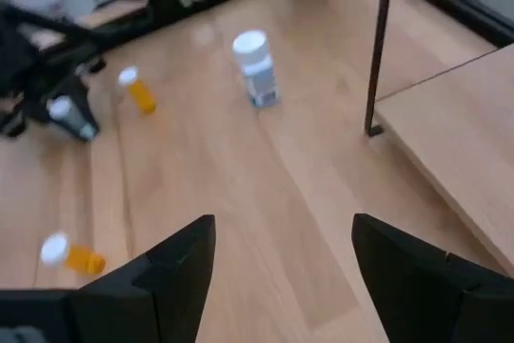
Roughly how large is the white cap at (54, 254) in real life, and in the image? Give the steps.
Actual size ≈ 2.8 cm
Edges: (54, 234), (54, 265)
Size in the image = 265 - 234 = 31 px
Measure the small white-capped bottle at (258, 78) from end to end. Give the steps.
Actual size ≈ 9.2 cm
Edges: (246, 31), (265, 106)
Size in the image = √((265 - 246)² + (106 - 31)²) = 77 px
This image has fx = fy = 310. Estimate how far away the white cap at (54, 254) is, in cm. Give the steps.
Depth = focal length × actual size / size in the image = 310 × 2.8 / 31 = 28.0 cm
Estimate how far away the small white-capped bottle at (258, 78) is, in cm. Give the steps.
Depth = focal length × actual size / size in the image = 310 × 9.2 / 77 = 37.0 cm
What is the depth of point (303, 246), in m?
0.295
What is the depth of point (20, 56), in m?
0.374
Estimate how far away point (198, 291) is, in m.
0.085
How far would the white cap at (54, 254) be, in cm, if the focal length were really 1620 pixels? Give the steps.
Depth = focal length × actual size / size in the image = 1620 × 2.8 / 31 = 146.3 cm
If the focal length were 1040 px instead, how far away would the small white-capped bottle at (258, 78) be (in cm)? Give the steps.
Depth = focal length × actual size / size in the image = 1040 × 9.2 / 77 = 124.3 cm
